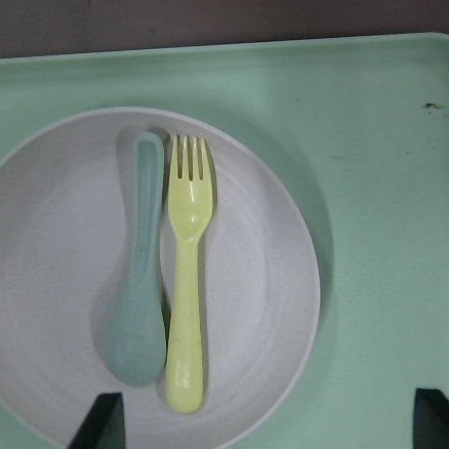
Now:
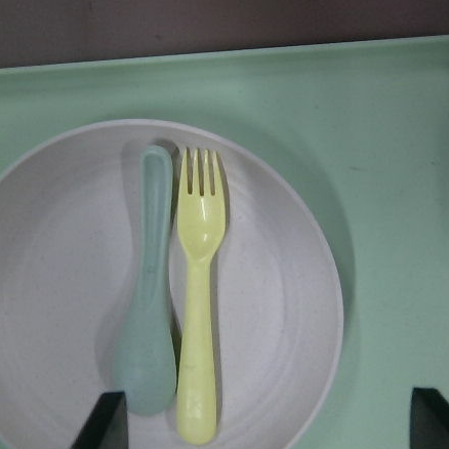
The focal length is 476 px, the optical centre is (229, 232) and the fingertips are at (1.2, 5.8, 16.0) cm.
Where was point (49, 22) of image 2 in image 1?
[50, 15]
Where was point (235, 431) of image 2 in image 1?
[220, 400]
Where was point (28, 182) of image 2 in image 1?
[29, 165]
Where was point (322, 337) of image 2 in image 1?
[301, 314]
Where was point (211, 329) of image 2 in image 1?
[199, 304]
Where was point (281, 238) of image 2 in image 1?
[264, 221]
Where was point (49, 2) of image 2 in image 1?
out of view
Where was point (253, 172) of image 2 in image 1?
[239, 159]
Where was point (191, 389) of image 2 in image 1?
[179, 360]
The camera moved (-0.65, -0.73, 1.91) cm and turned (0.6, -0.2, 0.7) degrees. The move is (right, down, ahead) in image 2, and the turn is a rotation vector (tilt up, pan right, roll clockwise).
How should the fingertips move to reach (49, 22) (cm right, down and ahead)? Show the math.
Same point in image 1: (50, 15)
Lens distortion: small
Corrected for the turn = (50, 15) rotated by (-0.6, 0.2, -0.7) degrees = (50, 23)
Shift in x = 50 - 49 = 1 px, too small to triangulate
Depth ≈ 24.6 cm
Right of the camera = (x - centre x) · depth / focal length = (49 - 229) · 24.6 / 476 = -9.3 cm
Down from the camera = (y - centre y) · depth / focal length = (22 - 232) · 24.6 / 476 = -10.9 cm
From the fingertips = (right, down, depth) - fingertips = (-9.3, -10.9, 24.6) - (1.2, 5.8, 16.0) = (-10.5, -16.7, 8.6) cm
Would the fingertips close on that exact spot? no
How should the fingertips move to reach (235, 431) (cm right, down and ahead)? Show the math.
Same point in image 1: (220, 400)
Lens distortion: small
Corrected for the turn = (220, 400) rotated by (-0.6, 0.2, -0.7) degrees = (224, 406)
Shift in y = 406 - 431 = -25 px
Pixels from centre = 406 - 232 = 174 px
Depth = (focal length · move down - pixels from centre · move ahead) / shift = (476 · (-0.73) - 174 · 1.91) / (-25) = (-347.48 - 332.34) / (-25) = -679.82 / (-25) = 27.2 cm
Right of the camera = (x - centre x) · depth / focal length = (235 - 229) · 27.2 / 476 = 0.3 cm
Down from the camera = (y - centre y) · depth / focal length = (431 - 232) · 27.2 / 476 = 11.4 cm
From the fingertips = (right, down, depth) - fingertips = (0.3, 11.4, 27.2) - (1.2, 5.8, 16.0) = (-0.9, 5.6, 11.2) cm
Would the fingertips close on that exact spot? no
